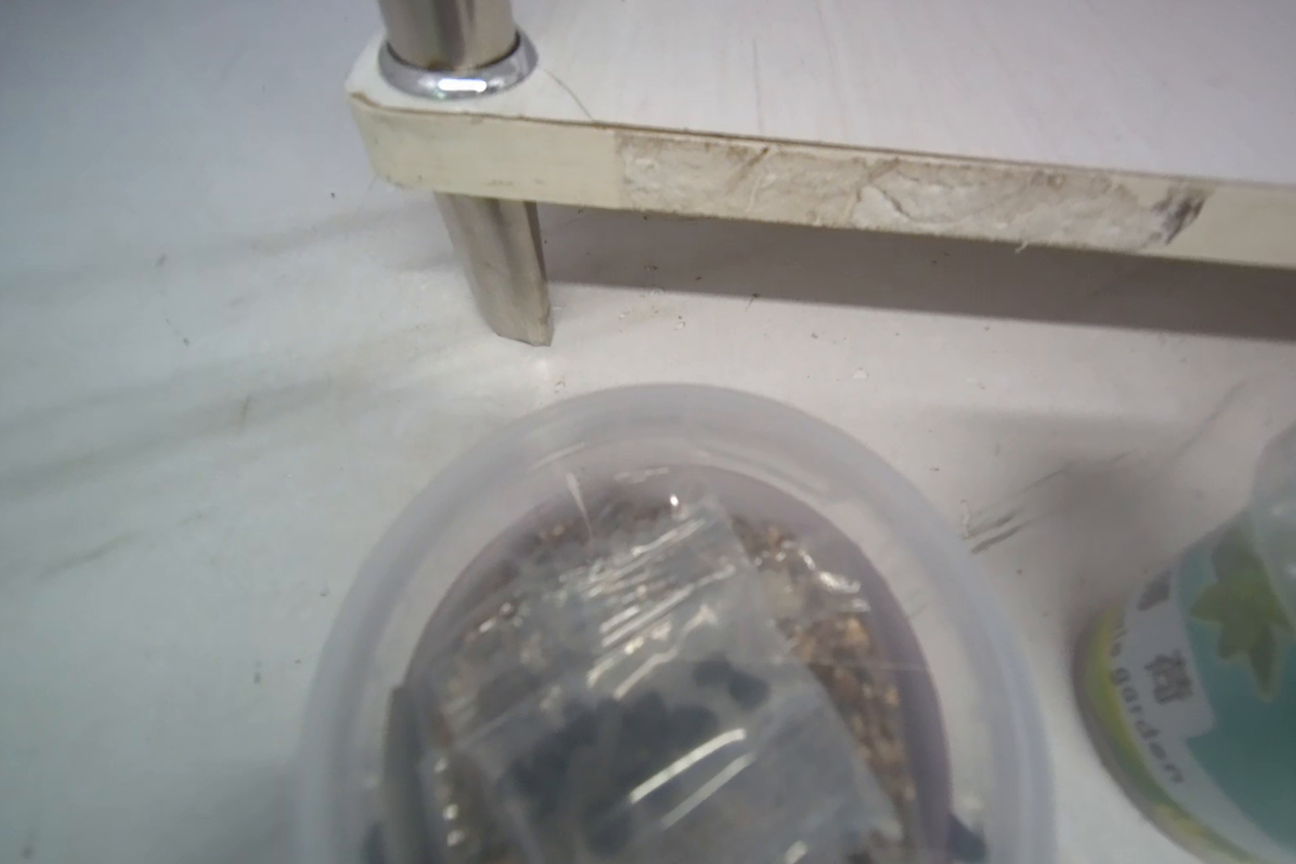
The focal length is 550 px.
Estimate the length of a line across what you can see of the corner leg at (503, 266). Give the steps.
Actual span ≈ 2.2 cm
Opposite edges: (464, 273), (543, 261)
Span in pixels = √((543 - 464)² + (273 - 261)²) = 80 px
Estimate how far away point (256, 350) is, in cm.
15.5
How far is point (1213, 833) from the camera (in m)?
0.096
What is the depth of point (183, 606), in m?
0.117
